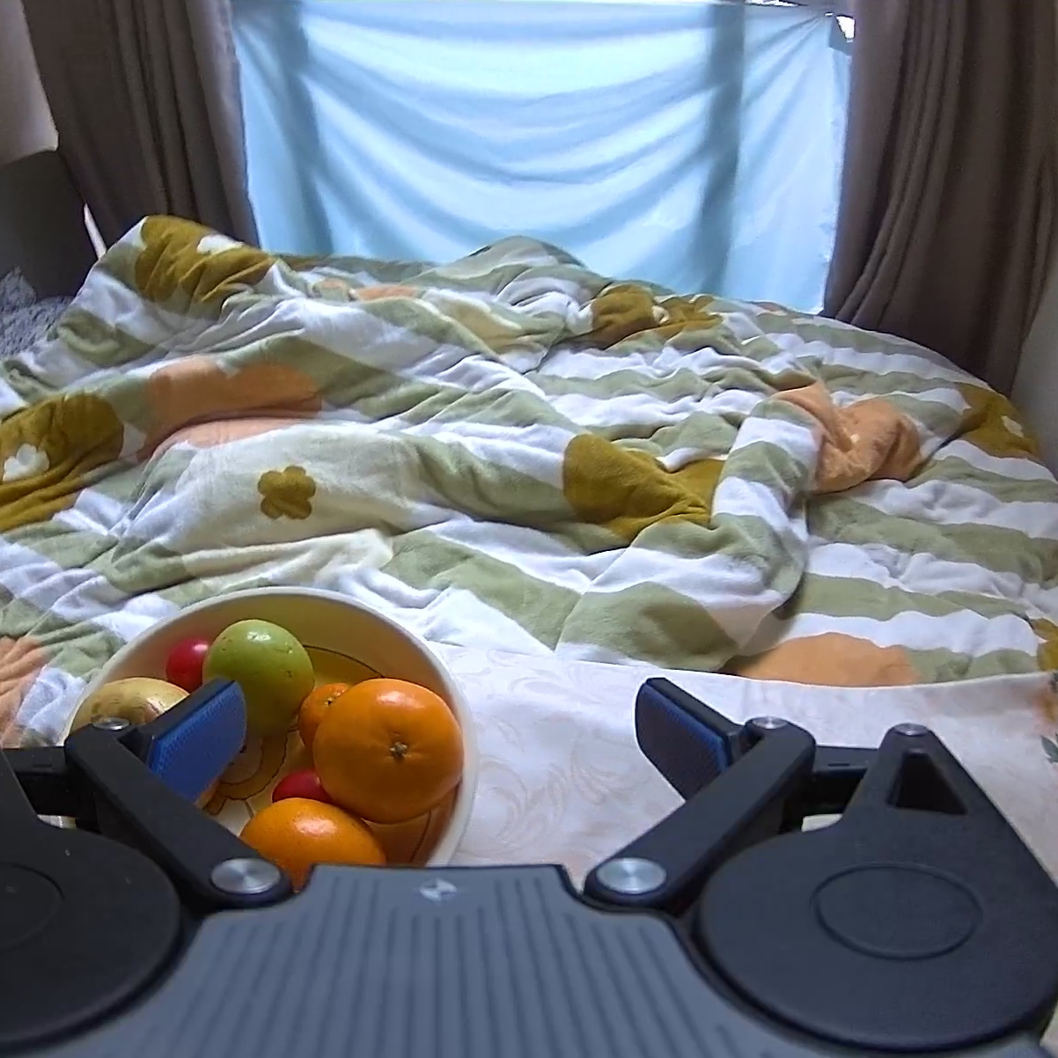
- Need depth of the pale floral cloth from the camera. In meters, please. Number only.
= 0.274
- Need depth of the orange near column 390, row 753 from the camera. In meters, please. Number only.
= 0.224
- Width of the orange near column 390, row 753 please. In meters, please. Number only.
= 0.055
